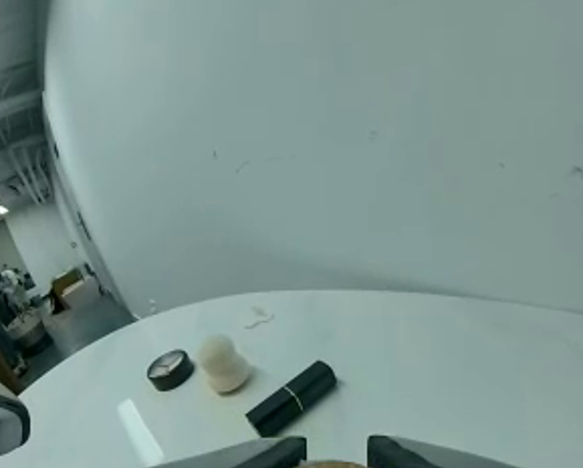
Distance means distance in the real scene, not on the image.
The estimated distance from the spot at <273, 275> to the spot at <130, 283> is 191.5 cm.
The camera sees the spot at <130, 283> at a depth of 207.4 cm.
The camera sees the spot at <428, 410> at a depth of 16.5 cm.
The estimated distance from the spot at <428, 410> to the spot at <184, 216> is 71.1 cm.
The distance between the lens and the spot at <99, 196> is 164.1 cm.
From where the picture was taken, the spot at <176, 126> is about 61.4 cm away.
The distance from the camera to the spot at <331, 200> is 37.4 cm.
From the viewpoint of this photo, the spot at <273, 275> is 54.2 cm away.
